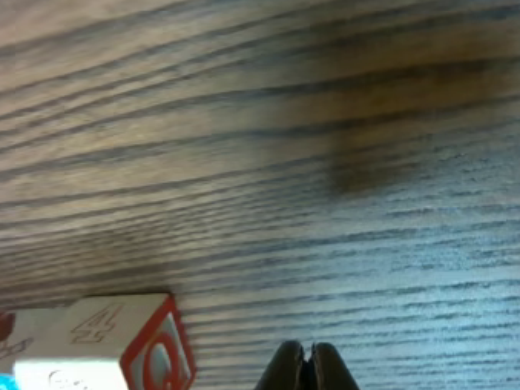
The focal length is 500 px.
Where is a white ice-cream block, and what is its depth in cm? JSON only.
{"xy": [106, 372], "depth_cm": 11.6}
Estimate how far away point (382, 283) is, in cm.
12.8
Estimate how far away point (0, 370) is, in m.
0.124
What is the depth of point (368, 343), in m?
0.135
